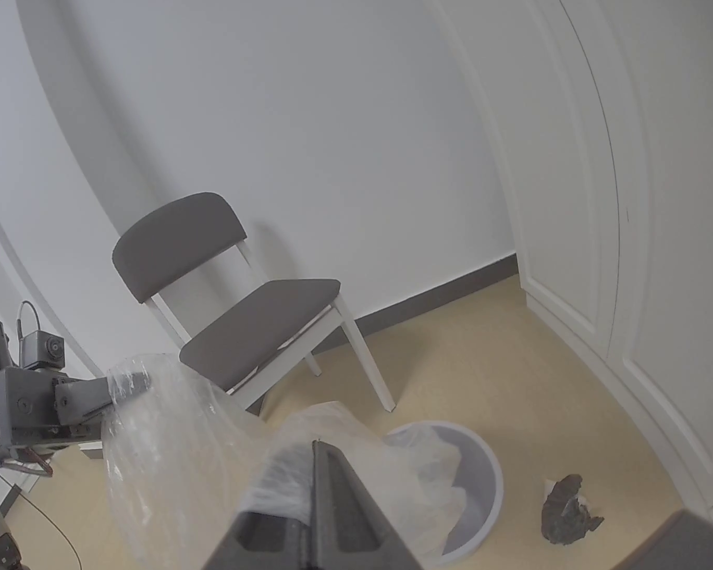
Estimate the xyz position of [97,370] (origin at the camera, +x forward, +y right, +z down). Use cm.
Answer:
(80.0, -111.8, 36.3)

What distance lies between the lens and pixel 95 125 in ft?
1.928

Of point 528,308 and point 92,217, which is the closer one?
point 92,217

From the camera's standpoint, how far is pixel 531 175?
1.865ft

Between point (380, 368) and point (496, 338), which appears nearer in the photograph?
point (496, 338)

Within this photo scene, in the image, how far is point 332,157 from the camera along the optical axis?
0.849 meters

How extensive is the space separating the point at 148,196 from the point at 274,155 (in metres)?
0.508

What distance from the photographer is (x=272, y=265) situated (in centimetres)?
98.3

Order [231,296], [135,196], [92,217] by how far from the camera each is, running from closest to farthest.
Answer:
[92,217] → [135,196] → [231,296]

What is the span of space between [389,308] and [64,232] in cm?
123.9

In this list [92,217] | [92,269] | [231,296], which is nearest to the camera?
[92,217]

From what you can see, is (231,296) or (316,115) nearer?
(316,115)

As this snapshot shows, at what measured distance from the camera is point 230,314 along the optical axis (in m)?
0.684

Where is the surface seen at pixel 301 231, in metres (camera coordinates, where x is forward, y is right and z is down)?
(0.942, -0.192, -0.192)

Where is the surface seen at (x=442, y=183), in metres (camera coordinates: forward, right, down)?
(0.910, 0.302, -0.349)

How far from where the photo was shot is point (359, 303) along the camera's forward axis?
3.518ft

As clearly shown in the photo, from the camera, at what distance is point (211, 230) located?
2.357ft

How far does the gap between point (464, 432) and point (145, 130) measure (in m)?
1.276

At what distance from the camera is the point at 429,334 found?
0.984 metres

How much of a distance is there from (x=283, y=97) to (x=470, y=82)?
1.815ft

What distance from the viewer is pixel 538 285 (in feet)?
2.429

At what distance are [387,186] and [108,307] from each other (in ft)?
3.504

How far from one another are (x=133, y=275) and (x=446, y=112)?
107.7cm
